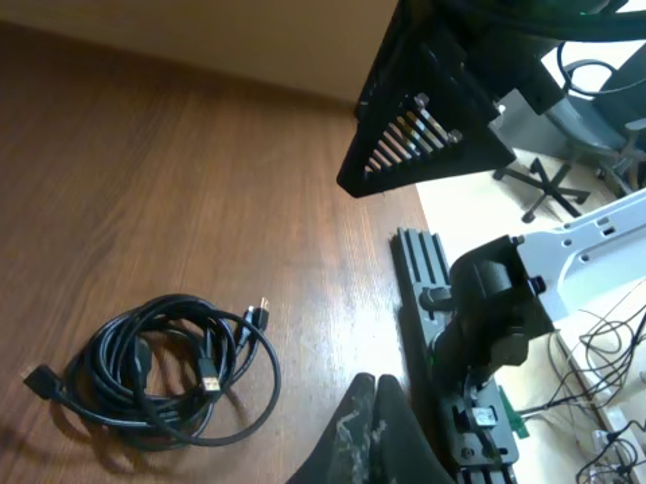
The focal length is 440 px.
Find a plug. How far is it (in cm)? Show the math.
Pixel: (42, 381)
Edges: (32, 371), (56, 394)
Apparent size = sqrt((56 - 32)^2 + (394 - 371)^2) = 33 px
True size: about 2.3 cm
Depth = focal length * true size / apparent size = 440 * 2.3 / 33 = 30.7 cm
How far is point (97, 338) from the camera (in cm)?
35.7
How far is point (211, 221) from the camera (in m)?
0.51
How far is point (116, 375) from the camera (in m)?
0.35
